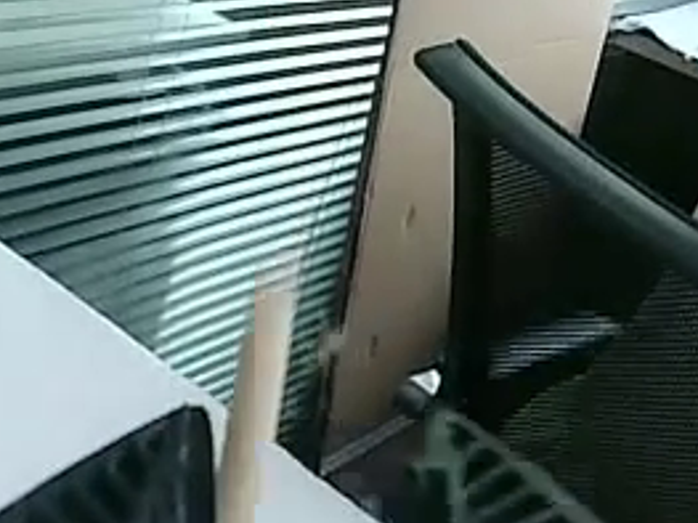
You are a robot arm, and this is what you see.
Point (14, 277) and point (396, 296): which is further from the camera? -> point (396, 296)
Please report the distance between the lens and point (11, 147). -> approximately 3 feet
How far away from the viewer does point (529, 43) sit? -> approximately 5 feet
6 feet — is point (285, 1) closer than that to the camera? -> yes
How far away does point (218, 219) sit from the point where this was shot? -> approximately 4 feet
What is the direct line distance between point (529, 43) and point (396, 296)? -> approximately 1 foot
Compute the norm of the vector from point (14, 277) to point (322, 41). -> approximately 2 feet
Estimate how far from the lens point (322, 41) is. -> approximately 4 feet
